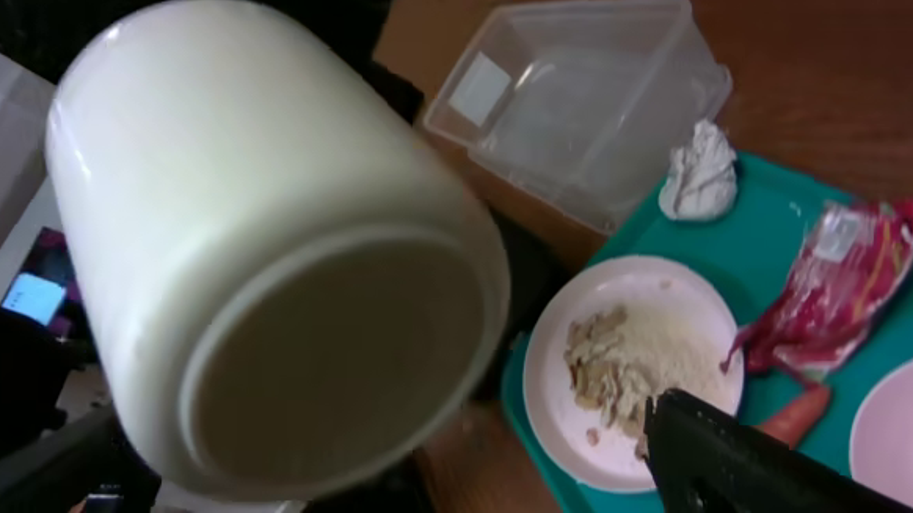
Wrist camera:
Would turning the camera to the right make the teal tray at (742, 248) drift toward the edge of the frame? -> No.
After turning this image 90 degrees to the left, is the teal tray at (742, 248) in the top or bottom half? -> Top.
